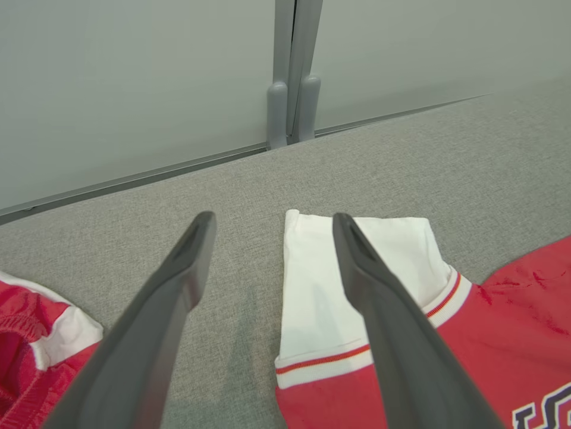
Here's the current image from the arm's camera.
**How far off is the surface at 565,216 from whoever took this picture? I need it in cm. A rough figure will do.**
28 centimetres.

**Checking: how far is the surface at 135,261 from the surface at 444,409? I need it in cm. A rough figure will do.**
23 centimetres.

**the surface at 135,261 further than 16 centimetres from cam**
Yep.

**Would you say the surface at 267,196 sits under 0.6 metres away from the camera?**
Yep.

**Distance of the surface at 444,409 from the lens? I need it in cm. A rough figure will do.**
6 centimetres.

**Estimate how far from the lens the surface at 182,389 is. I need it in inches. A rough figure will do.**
7 inches.

